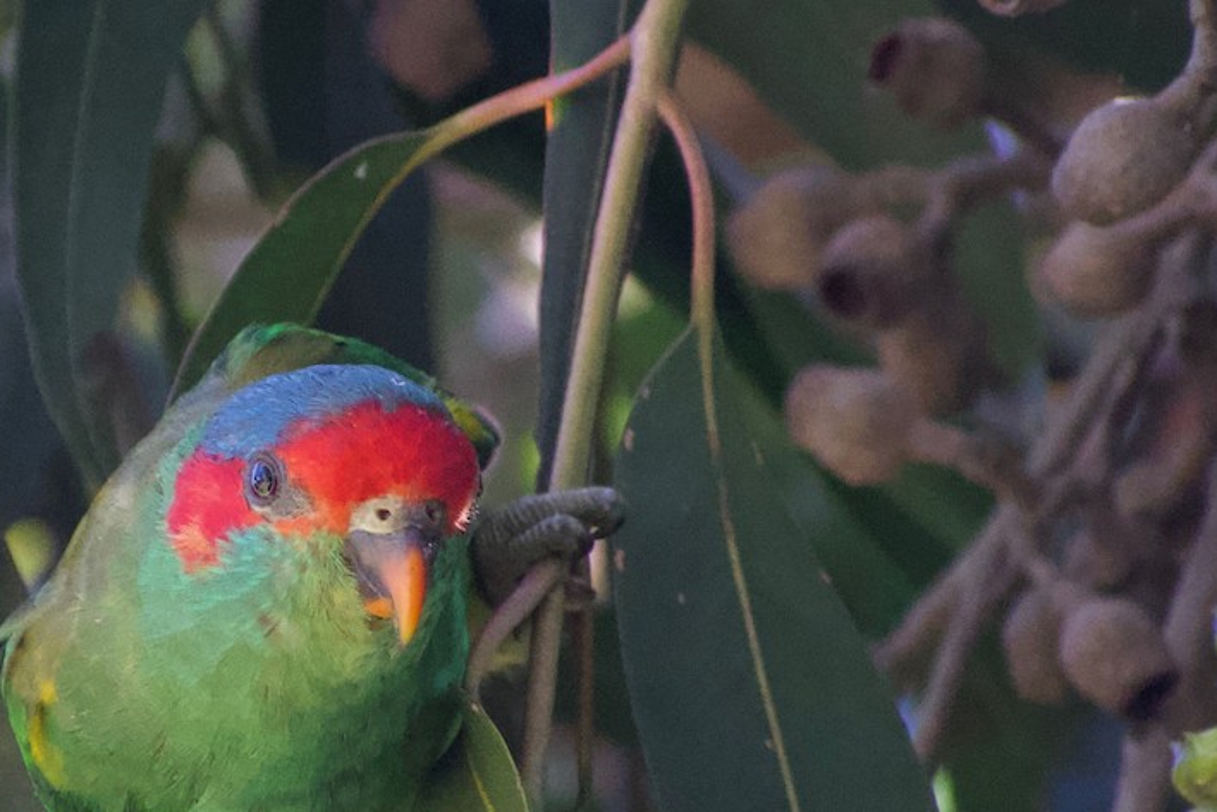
[request] How far into the scene is the green parrot, counting from the camera in meters? Just the number.
[reply] 0.34
[request] which one closer to camera, the point at [293, 47] or the green leaf located at [805, 807]?
[reply] green leaf located at [805, 807]
[request] Compute the depth of the eucalyptus seed pod located at [1125, 157] in camera coordinates. (Unit: meters) Just the number.
[reply] 0.36
[request] Measure the eucalyptus seed pod located at [1125, 157] to the green leaf located at [805, 807], straight line. (Unit: meters) Just the number.
[reply] 0.08
[request] The point at [774, 775] is how far from the point at [253, 685] in meters? Just the number.
[reply] 0.06
[request] Can you tell if the point at [253, 685] is more than 0.77 meters away from the camera?
[reply] no
[request] So how far is the green parrot located at [272, 668] from the point at [293, 47] in meters? Just the number.
[reply] 0.16
[request] From where this photo was taken, how far away is the point at [774, 775] in meters? Just the number.
[reply] 0.35
